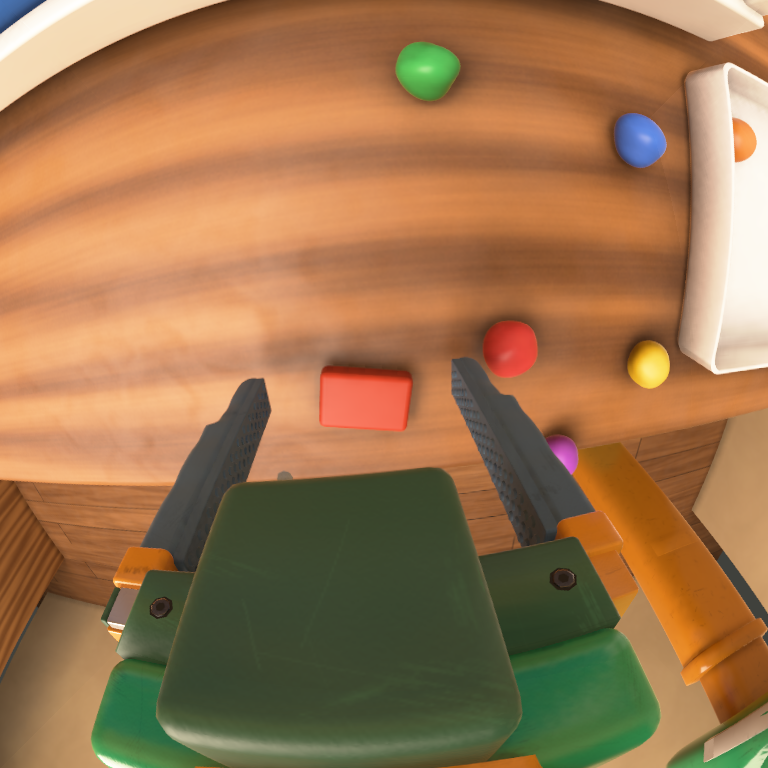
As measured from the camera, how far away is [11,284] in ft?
0.511

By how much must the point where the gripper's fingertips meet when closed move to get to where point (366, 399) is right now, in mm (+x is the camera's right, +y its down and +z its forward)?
(3, 7, 17)

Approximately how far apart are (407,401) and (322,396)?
41 mm

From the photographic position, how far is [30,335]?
6.74 inches

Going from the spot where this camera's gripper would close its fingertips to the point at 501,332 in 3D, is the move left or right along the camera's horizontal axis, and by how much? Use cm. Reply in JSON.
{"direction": "right", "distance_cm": 6.4}

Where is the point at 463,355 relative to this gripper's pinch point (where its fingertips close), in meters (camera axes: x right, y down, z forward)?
(0.050, -0.015, 0.022)

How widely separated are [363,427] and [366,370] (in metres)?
0.029

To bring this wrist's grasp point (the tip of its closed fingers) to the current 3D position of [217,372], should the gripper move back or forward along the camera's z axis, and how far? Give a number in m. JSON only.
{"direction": "forward", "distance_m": 0.020}

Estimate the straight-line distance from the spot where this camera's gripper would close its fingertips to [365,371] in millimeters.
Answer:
18

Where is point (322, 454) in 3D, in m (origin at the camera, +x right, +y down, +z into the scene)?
(-0.034, 0.039, 0.213)

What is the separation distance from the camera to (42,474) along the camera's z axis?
218 mm

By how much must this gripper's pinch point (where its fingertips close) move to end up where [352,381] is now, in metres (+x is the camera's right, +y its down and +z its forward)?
(-0.004, -0.002, 0.012)

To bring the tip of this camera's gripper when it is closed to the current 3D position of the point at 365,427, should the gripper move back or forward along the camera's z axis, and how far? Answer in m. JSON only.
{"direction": "forward", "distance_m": 0.024}

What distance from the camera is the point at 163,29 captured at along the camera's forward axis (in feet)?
0.358

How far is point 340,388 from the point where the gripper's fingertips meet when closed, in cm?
1.7

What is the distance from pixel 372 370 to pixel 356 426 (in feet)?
0.095

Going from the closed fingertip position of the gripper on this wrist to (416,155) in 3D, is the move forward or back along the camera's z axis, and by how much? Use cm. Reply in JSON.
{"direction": "back", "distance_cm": 2.0}

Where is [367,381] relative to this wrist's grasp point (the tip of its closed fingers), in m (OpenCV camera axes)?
(0.003, -0.002, 0.013)

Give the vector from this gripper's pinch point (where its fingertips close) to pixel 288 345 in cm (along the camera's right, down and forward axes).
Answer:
(-3.5, -1.9, 1.6)

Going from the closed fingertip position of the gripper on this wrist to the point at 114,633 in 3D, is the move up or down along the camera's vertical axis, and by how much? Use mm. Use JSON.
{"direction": "down", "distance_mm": 50}
